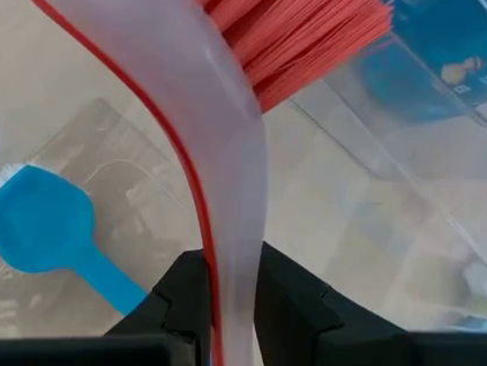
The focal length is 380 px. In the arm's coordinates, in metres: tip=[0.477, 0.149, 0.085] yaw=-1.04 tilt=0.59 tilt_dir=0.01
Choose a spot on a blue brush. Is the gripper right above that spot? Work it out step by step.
Blue brush: pixel (43, 229)
Spot straight below the gripper: (159, 252)
Error right in the picture ≈ -0.054 m
Error up in the picture ≈ 0.009 m
Picture right, in the arm's axes = (cos(yaw), sin(yaw)) = (cos(-1.04), sin(-1.04)) = (0.506, -0.862)
Picture up, in the arm's axes = (-sin(yaw), cos(yaw)) = (0.862, 0.506)
Move = error right × picture right + error up × picture up = -0.054 × (0.506, -0.862) + 0.009 × (0.862, 0.506) = (-0.020, 0.051) m
Goal = tip + move = (0.477, 0.149) + (-0.020, 0.051) = (0.457, 0.200) m
Distance to move = √((-0.020)² + 0.051²) = 0.055 m
Lined up (within 0.02 m)? 0.055 ≥ 0.02, so no
